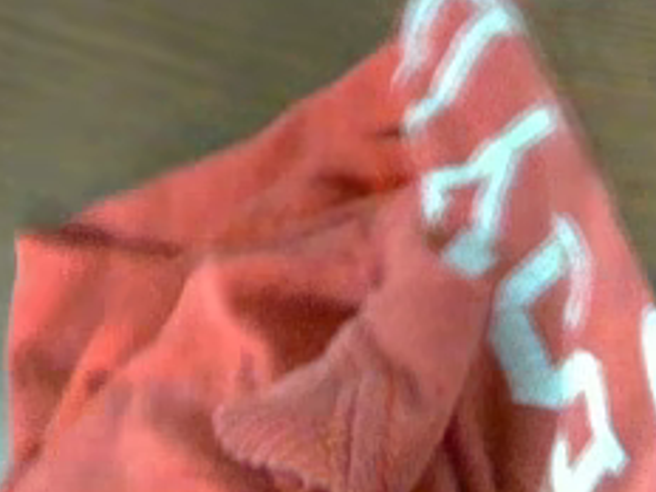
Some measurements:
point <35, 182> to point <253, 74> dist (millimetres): 82
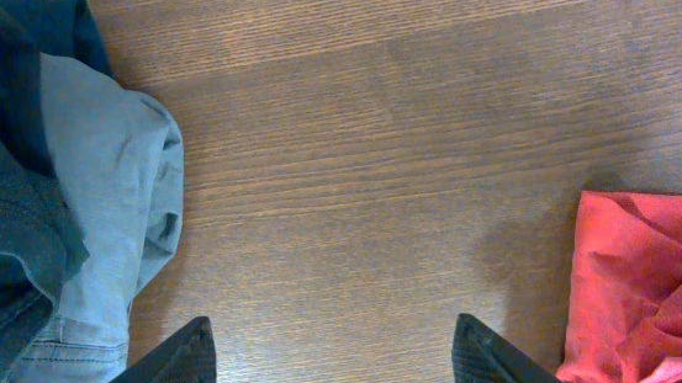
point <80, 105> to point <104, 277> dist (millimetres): 96
